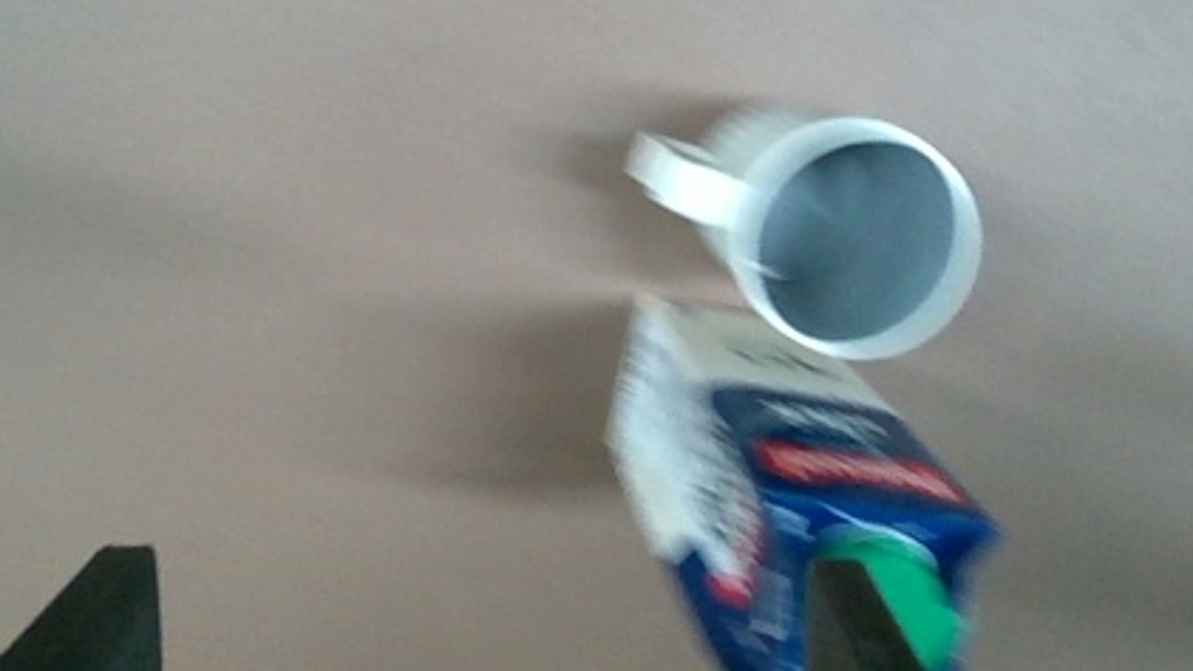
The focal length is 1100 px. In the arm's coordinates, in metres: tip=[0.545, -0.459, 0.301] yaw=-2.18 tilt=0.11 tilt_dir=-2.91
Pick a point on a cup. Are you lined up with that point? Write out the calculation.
Cup: pixel (843, 225)
Spot straight below the gripper: (469, 232)
Gap right in the image ≈ 0.160 m
Gap up in the image ≈ 0.000 m
Image right, in the arm's axes = (cos(yaw), sin(yaw)) = (cos(-2.18), sin(-2.18)) = (-0.572, -0.820)
Image up, in the arm's axes = (-sin(yaw), cos(yaw)) = (0.820, -0.572)
Move = gap right · image right + gap up · image up = 0.160 · (-0.572, -0.820) + 0.000 · (0.820, -0.572) = (-0.092, -0.131) m
Goal = tip + move = (0.545, -0.459) + (-0.092, -0.131) = (0.453, -0.590) m
Length of the move = √((-0.092)² + (-0.131)²) = 0.160 m
Lined up (within 0.02 m)? 0.160 ≥ 0.02, so no
